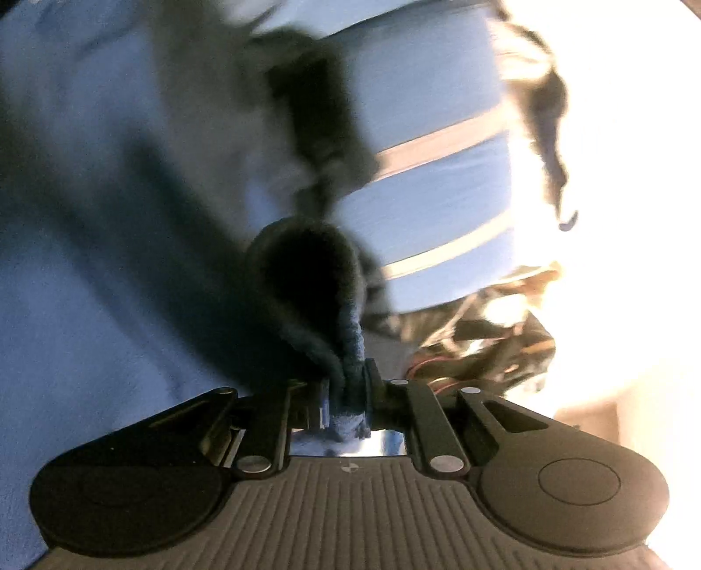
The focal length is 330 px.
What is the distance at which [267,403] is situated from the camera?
8.6 cm

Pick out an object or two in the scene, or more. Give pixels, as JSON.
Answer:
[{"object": "fleece", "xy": [306, 280]}]

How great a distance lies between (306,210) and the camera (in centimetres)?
36.9

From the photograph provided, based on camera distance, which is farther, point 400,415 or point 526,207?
point 526,207

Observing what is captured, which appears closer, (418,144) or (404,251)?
(418,144)

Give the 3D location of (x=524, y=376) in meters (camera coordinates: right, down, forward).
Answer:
(0.639, 0.301, 1.056)

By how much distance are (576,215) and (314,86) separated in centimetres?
66.6

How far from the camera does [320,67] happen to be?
26.6 cm

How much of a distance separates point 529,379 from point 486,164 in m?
0.943

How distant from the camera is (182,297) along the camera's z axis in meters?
0.188

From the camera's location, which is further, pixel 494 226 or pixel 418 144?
pixel 494 226

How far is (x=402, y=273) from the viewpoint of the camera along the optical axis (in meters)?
0.581

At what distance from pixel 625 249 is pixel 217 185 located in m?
1.316

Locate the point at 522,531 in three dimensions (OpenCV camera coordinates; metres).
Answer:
(0.029, 0.040, 0.038)

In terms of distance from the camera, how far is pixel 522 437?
63mm

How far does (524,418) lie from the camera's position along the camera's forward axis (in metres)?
0.073

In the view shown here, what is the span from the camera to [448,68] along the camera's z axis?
1.046 feet

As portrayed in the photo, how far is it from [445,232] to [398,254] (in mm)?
87
